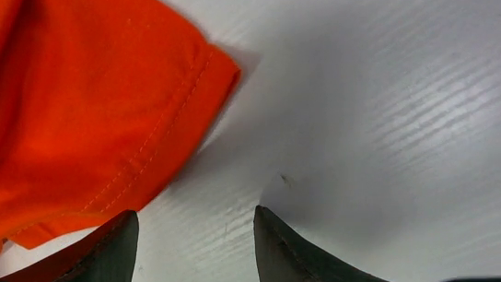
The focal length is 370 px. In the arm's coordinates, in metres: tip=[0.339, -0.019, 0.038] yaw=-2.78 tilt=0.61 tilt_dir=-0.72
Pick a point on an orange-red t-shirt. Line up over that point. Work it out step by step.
Orange-red t-shirt: pixel (65, 93)
Spot straight below the gripper: (205, 204)
Error right in the picture ≈ -0.059 m
Error up in the picture ≈ 0.047 m
Picture right, in the arm's axes = (cos(yaw), sin(yaw)) = (cos(-2.78), sin(-2.78)) = (-0.935, -0.354)
Picture up, in the arm's axes = (-sin(yaw), cos(yaw)) = (0.354, -0.935)
Move = error right × picture right + error up × picture up = -0.059 × (-0.935, -0.354) + 0.047 × (0.354, -0.935) = (0.072, -0.023) m
Goal = tip + move = (0.339, -0.019) + (0.072, -0.023) = (0.411, -0.042) m
Length of the move = √(0.072² + (-0.023)²) = 0.076 m
Already lined up (within 0.02 m)? 0.076 ≥ 0.02, so no
